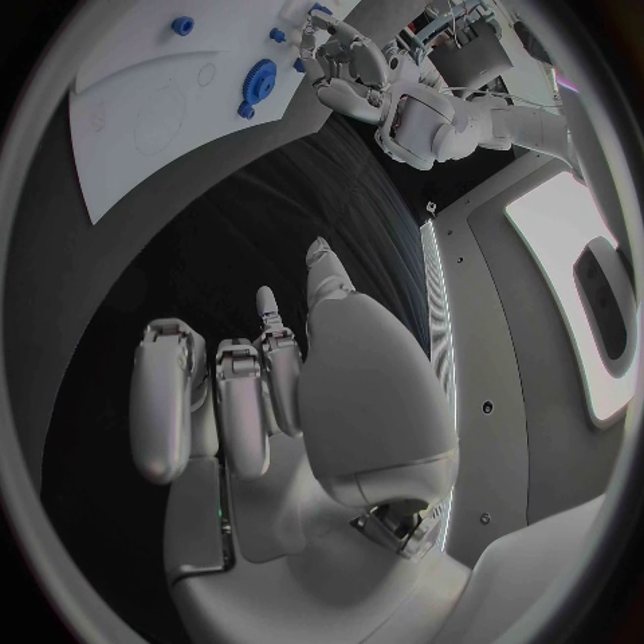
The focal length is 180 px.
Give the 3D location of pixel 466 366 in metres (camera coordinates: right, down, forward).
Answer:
(1.262, 0.307, 1.200)

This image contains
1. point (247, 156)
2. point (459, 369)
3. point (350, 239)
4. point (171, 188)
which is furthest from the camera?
point (459, 369)

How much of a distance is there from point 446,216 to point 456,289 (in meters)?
1.44

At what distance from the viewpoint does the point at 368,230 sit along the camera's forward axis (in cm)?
111.5

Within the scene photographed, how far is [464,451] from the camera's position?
0.90 meters

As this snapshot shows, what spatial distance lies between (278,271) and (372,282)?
1.883ft

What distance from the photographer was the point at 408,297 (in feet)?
4.31

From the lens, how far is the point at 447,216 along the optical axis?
2301 millimetres

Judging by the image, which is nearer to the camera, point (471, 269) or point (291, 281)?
point (291, 281)

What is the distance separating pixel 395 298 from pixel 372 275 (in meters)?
0.26

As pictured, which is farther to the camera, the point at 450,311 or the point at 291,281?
the point at 450,311

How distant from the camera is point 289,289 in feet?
1.86

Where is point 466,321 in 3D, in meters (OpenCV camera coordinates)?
(1.429, -0.002, 1.381)

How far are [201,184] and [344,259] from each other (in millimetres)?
656

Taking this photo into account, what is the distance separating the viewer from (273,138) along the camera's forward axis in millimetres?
370

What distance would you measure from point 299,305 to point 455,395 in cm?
141.8

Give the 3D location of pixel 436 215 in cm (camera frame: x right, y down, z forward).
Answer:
(210.4, -149.6, 255.5)

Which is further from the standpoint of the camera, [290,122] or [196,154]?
[290,122]

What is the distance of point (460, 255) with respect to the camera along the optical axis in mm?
1773

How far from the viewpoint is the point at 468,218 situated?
185.6 centimetres

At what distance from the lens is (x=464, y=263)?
5.493 feet

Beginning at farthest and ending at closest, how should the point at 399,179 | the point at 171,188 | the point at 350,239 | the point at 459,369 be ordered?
the point at 399,179
the point at 459,369
the point at 350,239
the point at 171,188

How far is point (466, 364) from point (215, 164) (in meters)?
1.82
